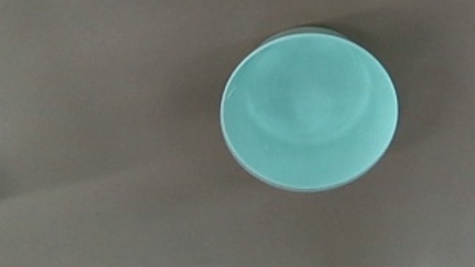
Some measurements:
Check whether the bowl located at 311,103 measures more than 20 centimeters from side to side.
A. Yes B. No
B
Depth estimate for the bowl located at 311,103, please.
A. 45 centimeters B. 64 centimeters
A
